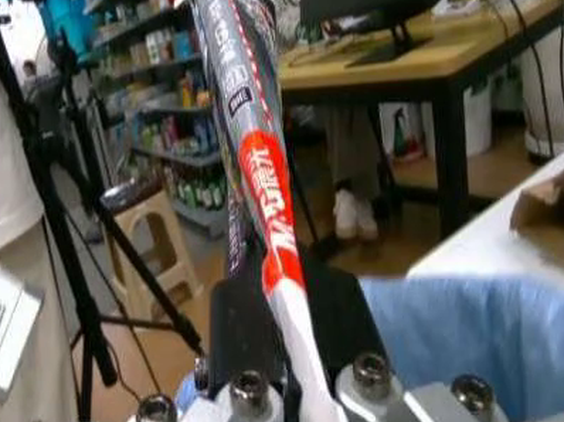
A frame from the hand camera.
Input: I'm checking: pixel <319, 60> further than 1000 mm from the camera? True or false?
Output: True
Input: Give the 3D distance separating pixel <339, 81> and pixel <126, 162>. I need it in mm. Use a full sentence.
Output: The straight-line distance between pixel <339, 81> and pixel <126, 162> is 2955 mm.
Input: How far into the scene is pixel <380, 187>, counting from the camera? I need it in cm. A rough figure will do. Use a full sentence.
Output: The z-distance from the camera to pixel <380, 187> is 233 cm.
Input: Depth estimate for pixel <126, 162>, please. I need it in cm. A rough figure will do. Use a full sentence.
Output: The distance from the camera to pixel <126, 162> is 388 cm.
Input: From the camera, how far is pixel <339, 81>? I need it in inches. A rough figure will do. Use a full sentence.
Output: Pixel <339, 81> appears at a camera distance of 53 in.
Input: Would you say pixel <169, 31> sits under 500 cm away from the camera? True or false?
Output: True
